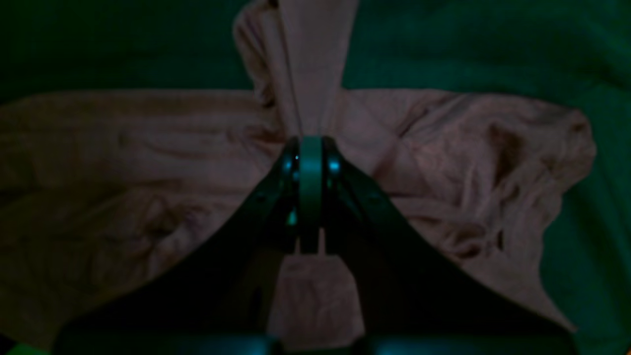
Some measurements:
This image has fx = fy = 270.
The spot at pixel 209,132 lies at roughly 19.1 centimetres from the camera.
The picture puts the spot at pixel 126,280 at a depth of 20.9 centimetres.
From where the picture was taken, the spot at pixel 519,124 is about 18.7 centimetres away.
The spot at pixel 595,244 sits 21.8 centimetres from the camera.
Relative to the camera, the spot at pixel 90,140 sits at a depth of 18.9 centimetres.
